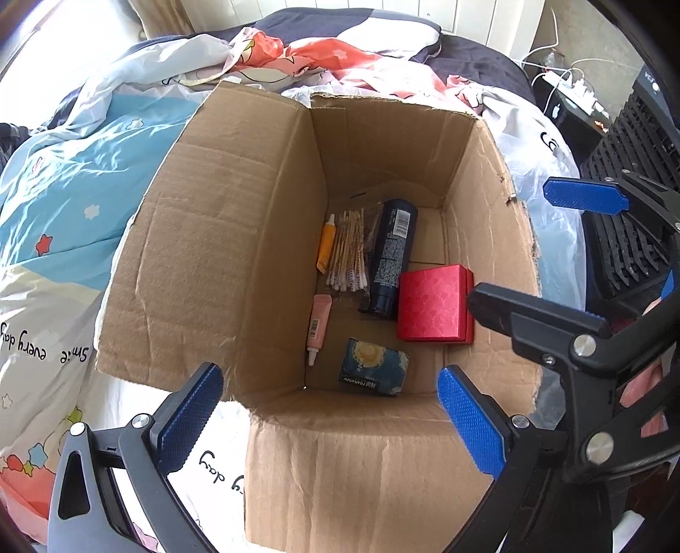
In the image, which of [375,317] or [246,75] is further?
[246,75]

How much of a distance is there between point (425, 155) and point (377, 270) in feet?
0.446

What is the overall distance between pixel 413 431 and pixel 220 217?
6.19 inches

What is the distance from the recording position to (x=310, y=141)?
0.211 m

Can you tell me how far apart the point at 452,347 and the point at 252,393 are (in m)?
0.214

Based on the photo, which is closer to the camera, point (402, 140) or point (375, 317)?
point (402, 140)

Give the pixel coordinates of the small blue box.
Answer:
(374, 372)

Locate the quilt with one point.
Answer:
(51,238)

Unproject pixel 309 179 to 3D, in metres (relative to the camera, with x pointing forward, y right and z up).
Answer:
(0.224, -0.019, 0.102)

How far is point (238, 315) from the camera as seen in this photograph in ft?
0.437

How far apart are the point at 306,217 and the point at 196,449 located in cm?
31.3

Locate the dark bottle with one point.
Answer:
[392, 255]

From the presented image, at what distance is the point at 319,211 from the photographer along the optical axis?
0.914ft

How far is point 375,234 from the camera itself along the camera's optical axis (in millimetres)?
289

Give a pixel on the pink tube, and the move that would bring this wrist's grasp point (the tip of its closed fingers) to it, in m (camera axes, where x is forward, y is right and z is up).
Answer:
(319,328), offset (0.140, -0.011, -0.004)

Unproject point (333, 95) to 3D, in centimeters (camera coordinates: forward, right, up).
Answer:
(18.4, 0.3, 17.2)

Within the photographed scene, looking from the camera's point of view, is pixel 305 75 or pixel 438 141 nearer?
pixel 438 141

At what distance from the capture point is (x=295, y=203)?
19.2cm

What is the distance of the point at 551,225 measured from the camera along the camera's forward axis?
0.236 meters

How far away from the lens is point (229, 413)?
274mm

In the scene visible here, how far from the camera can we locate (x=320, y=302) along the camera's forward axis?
0.280m
